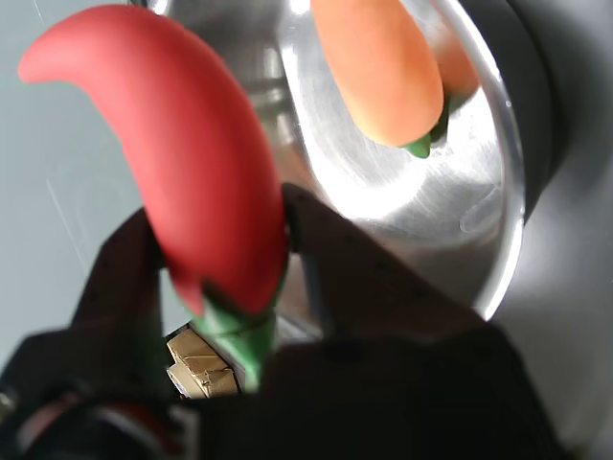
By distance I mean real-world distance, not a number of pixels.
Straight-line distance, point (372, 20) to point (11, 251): 0.433 metres.
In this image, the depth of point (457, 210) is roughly 0.219 metres.
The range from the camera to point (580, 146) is 0.156 metres.
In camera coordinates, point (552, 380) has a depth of 0.221 metres.
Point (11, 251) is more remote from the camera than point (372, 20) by 0.242 metres.
